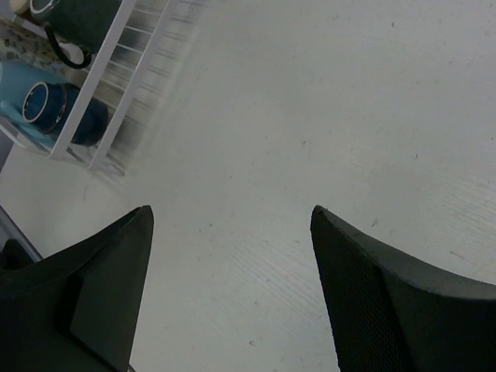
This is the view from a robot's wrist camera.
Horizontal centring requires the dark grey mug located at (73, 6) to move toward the right.
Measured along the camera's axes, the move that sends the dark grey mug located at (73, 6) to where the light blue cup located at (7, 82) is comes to 7.2 cm left, 9.7 cm down and 1.6 cm back.
